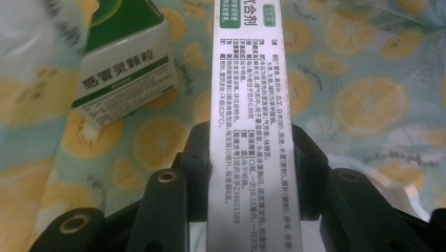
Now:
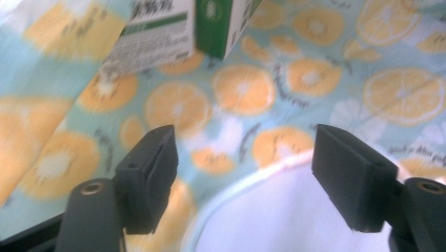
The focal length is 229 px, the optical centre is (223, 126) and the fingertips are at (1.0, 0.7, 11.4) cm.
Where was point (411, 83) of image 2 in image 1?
[376, 91]
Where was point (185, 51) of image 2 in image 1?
[170, 86]
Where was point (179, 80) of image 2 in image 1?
[161, 113]
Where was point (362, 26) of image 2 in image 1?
[329, 39]
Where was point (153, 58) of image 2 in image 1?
[140, 99]
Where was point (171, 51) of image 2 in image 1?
[157, 89]
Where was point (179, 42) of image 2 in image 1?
[163, 80]
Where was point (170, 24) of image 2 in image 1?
[154, 69]
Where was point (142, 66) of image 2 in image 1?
[132, 108]
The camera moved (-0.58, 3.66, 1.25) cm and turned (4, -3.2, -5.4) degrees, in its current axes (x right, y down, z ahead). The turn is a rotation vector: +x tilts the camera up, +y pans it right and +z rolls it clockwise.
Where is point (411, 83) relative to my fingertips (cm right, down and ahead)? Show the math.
In image 1: (376, 91)
Lens distortion: small
Without the rotation = (376, 91) rotated by (-4, 3.2, 5.4) degrees = (396, 122)
Disparity in y = 122 - 83 = 39 px
Pixels from centre = 122 - 126 = -4 px
Depth = (focal length * move down - pixels from centre * move ahead) / disparity = (229 * 3.66 - (-4) * 1.25) / 39 = (838.14 - (-5)) / 39 = 843.14 / 39 = 21.6 cm
Right of the camera: about 18.0 cm
Down from the camera: about -4.1 cm
From the fingertips = (right, down, depth) - fingertips = (18.0, -4.1, 21.6) - (1.0, 0.7, 11.4) = (17.0, -4.8, 10.2) cm
Between the fingers? no
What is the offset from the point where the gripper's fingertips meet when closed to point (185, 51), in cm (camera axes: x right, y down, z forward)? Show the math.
In image 1: (170, 86)
Lens distortion: small
Without the rotation = (170, 86) rotated by (-4, 3.2, 5.4) degrees = (187, 99)
Disparity in y = 99 - 51 = 48 px
Pixels from centre = 99 - 126 = -27 px
Depth = (focal length * move down - pixels from centre * move ahead) / disparity = (229 * 3.66 - (-27) * 1.25) / 48 = (838.14 - (-33.75)) / 48 = 871.89 / 48 = 18.2 cm
Right of the camera = (x - centre x) * depth / focal length = (185 - 223) * 18.2 / 229 = -3.0 cm
Down from the camera = (y - centre y) * depth / focal length = (51 - 126) * 18.2 / 229 = -6.0 cm
From the fingertips = (right, down, depth) - fingertips = (-3.0, -6.0, 18.2) - (1.0, 0.7, 11.4) = (-4.0, -6.7, 6.8) cm
Between the fingers? no
